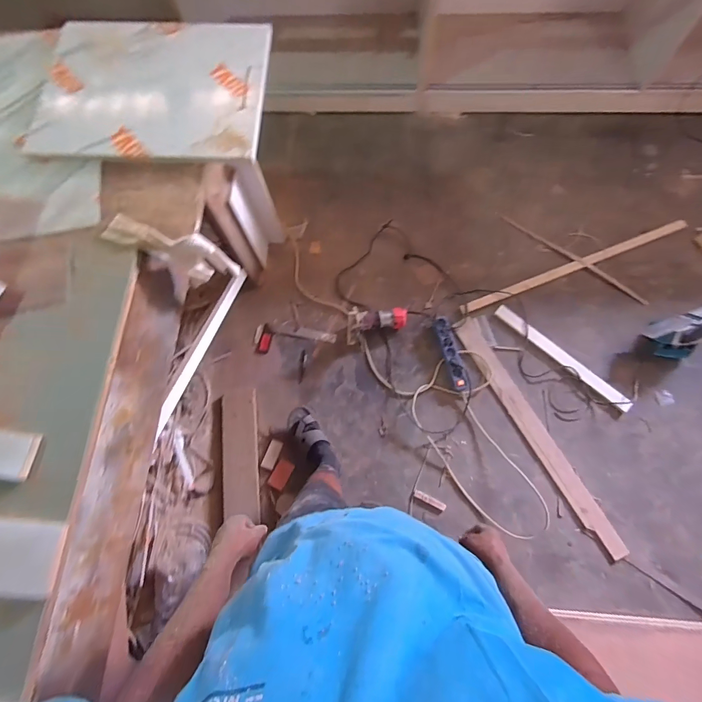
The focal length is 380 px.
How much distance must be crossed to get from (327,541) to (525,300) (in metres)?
1.51

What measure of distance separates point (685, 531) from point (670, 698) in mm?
527

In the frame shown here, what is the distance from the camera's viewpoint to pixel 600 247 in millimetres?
1687

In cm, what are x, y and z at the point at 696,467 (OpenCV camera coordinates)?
(131.1, 44.4, 143.0)

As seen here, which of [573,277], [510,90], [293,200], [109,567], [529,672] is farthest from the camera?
[510,90]

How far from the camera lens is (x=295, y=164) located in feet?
6.22

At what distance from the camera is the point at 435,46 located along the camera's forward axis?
68.72 inches

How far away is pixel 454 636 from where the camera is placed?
0.27 m

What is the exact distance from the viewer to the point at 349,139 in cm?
198.4

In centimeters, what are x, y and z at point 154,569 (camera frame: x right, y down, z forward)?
(-71.2, 79.2, 136.8)

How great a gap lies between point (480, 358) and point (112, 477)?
1292 millimetres

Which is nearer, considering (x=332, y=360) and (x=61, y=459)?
(x=61, y=459)

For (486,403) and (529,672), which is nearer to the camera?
(529,672)

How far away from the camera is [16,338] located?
2.416ft

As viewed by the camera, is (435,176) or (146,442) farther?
(435,176)

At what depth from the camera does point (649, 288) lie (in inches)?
63.41

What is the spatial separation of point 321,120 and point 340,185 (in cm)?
45.2

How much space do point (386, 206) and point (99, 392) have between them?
1.44 metres

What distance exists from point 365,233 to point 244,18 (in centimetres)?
124.0

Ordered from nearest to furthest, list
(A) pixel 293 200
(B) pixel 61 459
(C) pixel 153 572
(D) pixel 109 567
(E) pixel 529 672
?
(E) pixel 529 672
(B) pixel 61 459
(D) pixel 109 567
(C) pixel 153 572
(A) pixel 293 200

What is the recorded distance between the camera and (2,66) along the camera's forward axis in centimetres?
95.3

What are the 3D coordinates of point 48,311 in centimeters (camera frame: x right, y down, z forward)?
(-60.5, -8.0, 75.4)

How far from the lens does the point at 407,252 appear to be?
1.70 meters
